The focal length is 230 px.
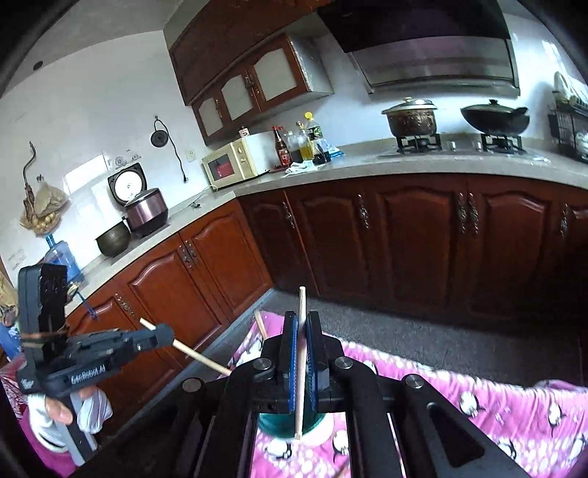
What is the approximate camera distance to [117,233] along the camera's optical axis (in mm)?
931

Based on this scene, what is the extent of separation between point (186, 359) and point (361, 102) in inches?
72.38

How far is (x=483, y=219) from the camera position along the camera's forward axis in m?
0.578

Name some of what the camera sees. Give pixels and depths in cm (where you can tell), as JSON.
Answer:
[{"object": "upright chopstick", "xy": [300, 367]}, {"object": "teal cup", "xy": [272, 428], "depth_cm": 26.0}]

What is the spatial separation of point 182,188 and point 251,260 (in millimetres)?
806

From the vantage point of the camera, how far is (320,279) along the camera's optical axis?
129.3 centimetres

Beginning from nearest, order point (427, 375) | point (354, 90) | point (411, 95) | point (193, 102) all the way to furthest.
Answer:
point (427, 375), point (411, 95), point (354, 90), point (193, 102)

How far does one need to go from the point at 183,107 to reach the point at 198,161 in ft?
1.682

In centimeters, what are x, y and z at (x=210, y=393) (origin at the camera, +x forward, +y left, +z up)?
(6.8, 3.1, -4.8)

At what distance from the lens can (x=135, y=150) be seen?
117.7 cm

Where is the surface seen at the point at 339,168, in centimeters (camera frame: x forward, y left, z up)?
(81.5, -16.8, 35.6)

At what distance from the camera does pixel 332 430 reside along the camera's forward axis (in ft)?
1.019

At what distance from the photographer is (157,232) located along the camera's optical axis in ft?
3.239

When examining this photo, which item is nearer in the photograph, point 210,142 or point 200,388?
point 200,388

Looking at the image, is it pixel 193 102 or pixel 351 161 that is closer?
pixel 351 161

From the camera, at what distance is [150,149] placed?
1.269 m

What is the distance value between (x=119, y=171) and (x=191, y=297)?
949 mm

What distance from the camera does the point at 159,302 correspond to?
3.305ft
